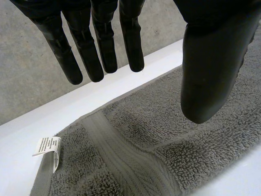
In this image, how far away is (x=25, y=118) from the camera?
0.505m

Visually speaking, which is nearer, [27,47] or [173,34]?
[27,47]

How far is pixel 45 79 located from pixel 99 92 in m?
0.214

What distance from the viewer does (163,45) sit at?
0.731 metres

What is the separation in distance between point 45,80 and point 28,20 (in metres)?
0.190

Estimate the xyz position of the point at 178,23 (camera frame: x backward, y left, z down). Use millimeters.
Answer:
(-741, -221, -353)

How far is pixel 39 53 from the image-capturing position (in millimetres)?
523

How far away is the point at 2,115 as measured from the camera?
1.692 feet

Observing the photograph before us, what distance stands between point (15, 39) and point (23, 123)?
0.850 feet

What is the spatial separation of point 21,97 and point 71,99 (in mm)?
170

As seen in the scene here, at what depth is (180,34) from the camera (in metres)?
0.761

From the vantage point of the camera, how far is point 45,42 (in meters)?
0.524

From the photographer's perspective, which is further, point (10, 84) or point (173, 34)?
point (173, 34)

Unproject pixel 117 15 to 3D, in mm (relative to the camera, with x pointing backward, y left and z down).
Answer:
(-609, 54, -322)

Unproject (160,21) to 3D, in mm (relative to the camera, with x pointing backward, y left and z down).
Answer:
(-697, -128, -341)

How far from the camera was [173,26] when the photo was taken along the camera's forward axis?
0.733 m

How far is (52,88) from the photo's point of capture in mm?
564

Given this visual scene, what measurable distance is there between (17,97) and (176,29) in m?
0.706

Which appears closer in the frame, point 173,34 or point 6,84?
point 6,84

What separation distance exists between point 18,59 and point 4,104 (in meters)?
0.150

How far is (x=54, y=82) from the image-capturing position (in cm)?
56.3
